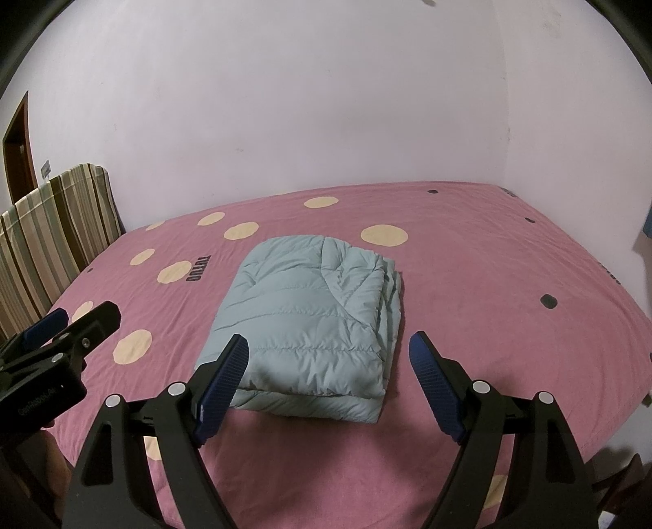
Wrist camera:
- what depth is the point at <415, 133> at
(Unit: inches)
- approximately 30.4 inches
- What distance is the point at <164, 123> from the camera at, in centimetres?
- approximately 69.8 centimetres
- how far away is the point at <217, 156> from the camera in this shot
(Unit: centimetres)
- approximately 80.4 centimetres
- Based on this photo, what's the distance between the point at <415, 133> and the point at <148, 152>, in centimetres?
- approximately 106.6 centimetres
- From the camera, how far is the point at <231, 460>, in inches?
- approximately 7.8 inches
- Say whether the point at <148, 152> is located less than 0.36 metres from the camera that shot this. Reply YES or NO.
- NO
